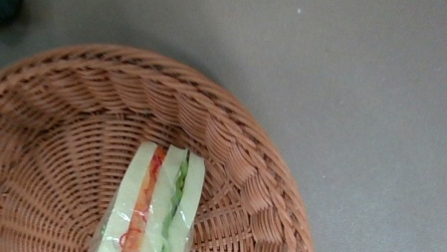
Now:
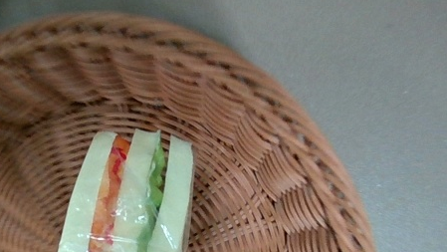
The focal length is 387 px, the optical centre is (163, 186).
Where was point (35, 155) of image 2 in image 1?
[50, 155]
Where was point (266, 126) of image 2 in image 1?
[225, 130]
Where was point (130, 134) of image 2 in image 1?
[126, 137]
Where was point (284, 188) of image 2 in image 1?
[244, 178]
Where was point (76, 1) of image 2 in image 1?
[83, 31]
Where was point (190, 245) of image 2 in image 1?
hidden
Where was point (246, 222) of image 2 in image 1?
[217, 206]
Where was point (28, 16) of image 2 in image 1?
[45, 43]
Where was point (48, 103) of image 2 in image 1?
[61, 113]
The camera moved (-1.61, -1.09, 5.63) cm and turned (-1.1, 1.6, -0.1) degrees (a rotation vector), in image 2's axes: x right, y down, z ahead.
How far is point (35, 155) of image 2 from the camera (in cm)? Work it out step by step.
Same point in image 1: (50, 155)
Lens distortion: small
With the camera's turn undone = (50, 155) rotated by (1.1, -1.6, 0.1) degrees = (38, 147)
Shift in y = 147 − 155 = -8 px, too small to triangulate
Estimated depth ≈ 24.3 cm
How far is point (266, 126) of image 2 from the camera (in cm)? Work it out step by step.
Same point in image 1: (225, 130)
Lens distortion: small
With the camera's turn undone = (225, 130) rotated by (1.1, -1.6, 0.1) degrees = (214, 123)
Shift in x = 214 − 266 = -52 px
Pixels from centre = 214 − 163 = 51 px
Depth = (focal length × move right − pixels from centre × move ahead) / shift = (387 × (-1.61) − 51 × 5.63) / (-52) = (-623.07 − 287.13) / (-52) = -910.2 / (-52) = 17.5 cm
